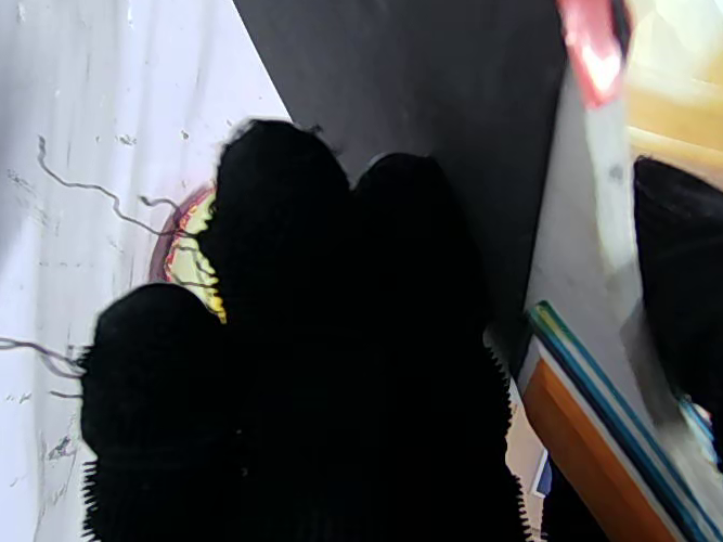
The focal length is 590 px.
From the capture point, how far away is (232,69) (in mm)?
355

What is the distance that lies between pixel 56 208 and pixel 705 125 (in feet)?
1.71

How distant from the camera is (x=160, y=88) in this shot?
0.30 metres

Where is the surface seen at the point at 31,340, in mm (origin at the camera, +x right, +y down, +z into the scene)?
(-136, 31, 275)

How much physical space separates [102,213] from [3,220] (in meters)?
0.05

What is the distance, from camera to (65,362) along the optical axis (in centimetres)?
29.8

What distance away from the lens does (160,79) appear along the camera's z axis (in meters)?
0.30

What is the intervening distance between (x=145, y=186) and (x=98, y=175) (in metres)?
0.03

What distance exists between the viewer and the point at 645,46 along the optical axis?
1.810 feet

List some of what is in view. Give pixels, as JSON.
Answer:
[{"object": "bat handle", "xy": [608, 467]}]

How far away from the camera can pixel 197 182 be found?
355 millimetres

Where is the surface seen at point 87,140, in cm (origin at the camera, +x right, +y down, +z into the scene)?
(-11.0, -5.3, 27.1)

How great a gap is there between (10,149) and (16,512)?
169mm

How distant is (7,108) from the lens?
0.23 m

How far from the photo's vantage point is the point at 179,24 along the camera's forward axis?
0.30 m
